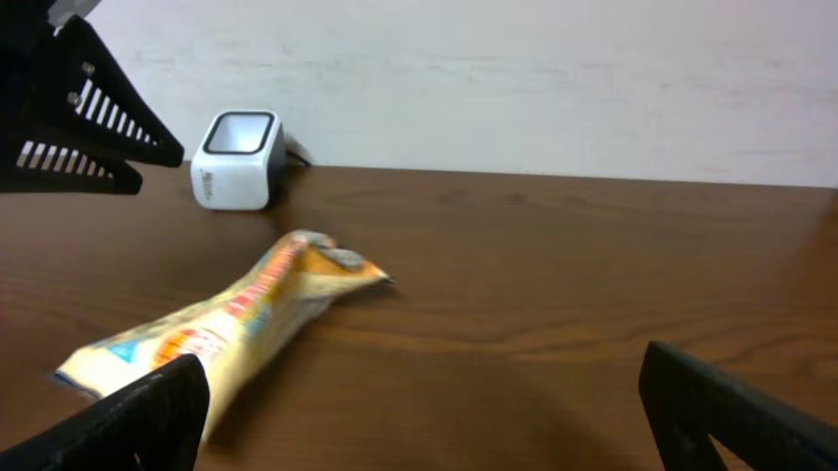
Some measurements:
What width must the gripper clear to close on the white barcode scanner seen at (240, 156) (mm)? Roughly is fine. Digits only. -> 105
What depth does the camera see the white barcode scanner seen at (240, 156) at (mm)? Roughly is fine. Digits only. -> 475
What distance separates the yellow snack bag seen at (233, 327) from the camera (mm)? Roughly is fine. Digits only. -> 246
